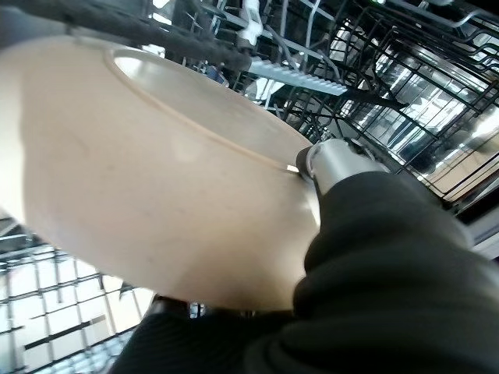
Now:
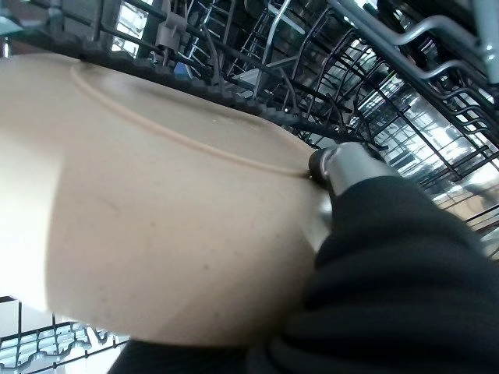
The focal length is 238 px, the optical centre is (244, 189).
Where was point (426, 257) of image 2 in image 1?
on the gripper
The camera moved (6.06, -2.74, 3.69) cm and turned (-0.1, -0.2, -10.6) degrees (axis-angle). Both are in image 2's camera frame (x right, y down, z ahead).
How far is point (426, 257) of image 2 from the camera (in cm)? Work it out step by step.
Same point in image 1: it moves with the camera, so can't triangulate
Depth by eye ~ 4.4 cm
